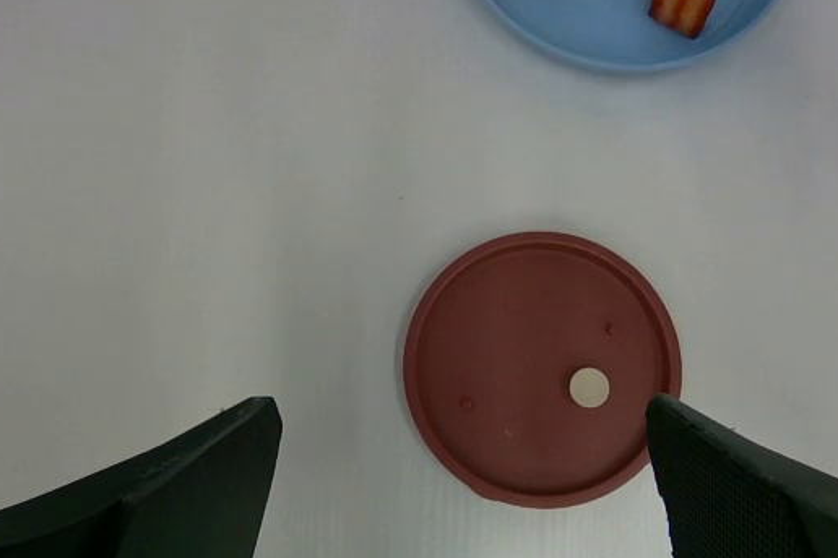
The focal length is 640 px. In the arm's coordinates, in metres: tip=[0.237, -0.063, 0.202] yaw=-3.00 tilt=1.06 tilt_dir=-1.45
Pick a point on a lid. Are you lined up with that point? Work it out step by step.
Lid: at (544, 346)
Where the gripper would land if it went straight down: (448, 433)
Offset right in the image ≈ 0.052 m
Offset up in the image ≈ 0.046 m
Image right, in the arm's axes = (cos(yaw), sin(yaw)) = (cos(-3.00), sin(-3.00)) = (-0.990, -0.141)
Image up, in the arm's axes = (-sin(yaw), cos(yaw)) = (0.141, -0.990)
Move = offset right · image right + offset up · image up = 0.052 · (-0.990, -0.141) + 0.046 · (0.141, -0.990) = (-0.045, -0.053) m
New position = tip + move = (0.237, -0.063) + (-0.045, -0.053) = (0.192, -0.116) m
Length of the move = √((-0.045)² + (-0.053)²) = 0.070 m
Lined up (within 0.02 m)? 0.070 ≥ 0.02, so no
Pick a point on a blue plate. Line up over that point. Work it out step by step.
Blue plate: at (580, 4)
Where the gripper would land if it went straight down: (448, 433)
Offset right in the image ≈ 0.078 m
Offset up in the image ≈ 0.248 m
Image right, in the arm's axes = (cos(yaw), sin(yaw)) = (cos(-3.00), sin(-3.00)) = (-0.990, -0.141)
Image up, in the arm's axes = (-sin(yaw), cos(yaw)) = (0.141, -0.990)
Move = offset right · image right + offset up · image up = 0.078 · (-0.990, -0.141) + 0.248 · (0.141, -0.990) = (-0.042, -0.257) m
New position = tip + move = (0.237, -0.063) + (-0.042, -0.257) = (0.195, -0.320) m
Length of the move = √((-0.042)² + (-0.257)²) = 0.260 m
Lined up already (within 0.02 m)? 0.260 ≥ 0.02, so no
